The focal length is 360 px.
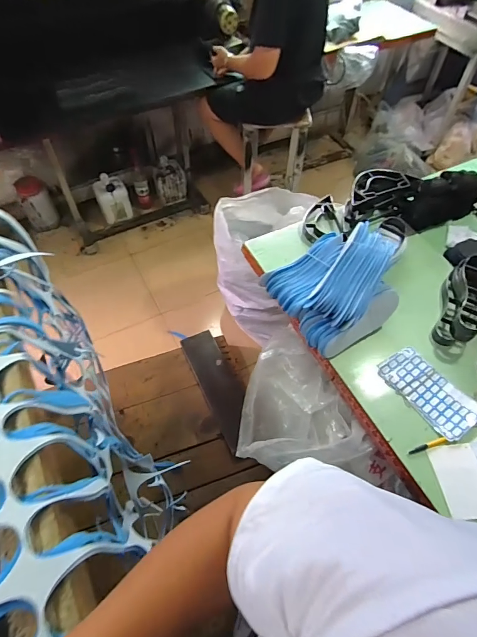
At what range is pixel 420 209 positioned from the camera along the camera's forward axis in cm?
119.2

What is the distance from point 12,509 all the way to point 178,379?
3.708ft

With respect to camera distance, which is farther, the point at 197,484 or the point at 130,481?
the point at 197,484

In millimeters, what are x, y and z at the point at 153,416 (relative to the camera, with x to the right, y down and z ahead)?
(-360, 413, 1482)

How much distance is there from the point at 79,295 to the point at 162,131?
1.171 m

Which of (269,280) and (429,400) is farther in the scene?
(269,280)

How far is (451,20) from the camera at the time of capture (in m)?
2.023

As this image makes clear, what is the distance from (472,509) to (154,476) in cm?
71.0

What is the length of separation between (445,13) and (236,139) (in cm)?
134.3

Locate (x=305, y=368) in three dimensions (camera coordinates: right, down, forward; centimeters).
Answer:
(17.8, 13.7, 96.7)

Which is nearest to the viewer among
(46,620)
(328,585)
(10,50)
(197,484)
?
(328,585)

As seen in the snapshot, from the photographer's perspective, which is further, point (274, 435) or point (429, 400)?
point (274, 435)

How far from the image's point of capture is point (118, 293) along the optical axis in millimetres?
2069

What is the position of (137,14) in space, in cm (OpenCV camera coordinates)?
(-52.2, -154.3, 198.0)

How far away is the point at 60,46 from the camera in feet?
6.331

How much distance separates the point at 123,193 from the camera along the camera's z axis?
7.215 ft

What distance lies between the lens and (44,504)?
446 millimetres

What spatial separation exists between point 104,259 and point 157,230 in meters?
0.382

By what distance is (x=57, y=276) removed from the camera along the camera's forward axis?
221.4 centimetres

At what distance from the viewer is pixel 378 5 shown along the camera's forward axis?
2.013 metres

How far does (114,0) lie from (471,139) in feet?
6.858

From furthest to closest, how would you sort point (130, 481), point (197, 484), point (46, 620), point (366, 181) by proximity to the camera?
point (197, 484)
point (366, 181)
point (130, 481)
point (46, 620)

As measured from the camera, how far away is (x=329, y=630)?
0.164 metres
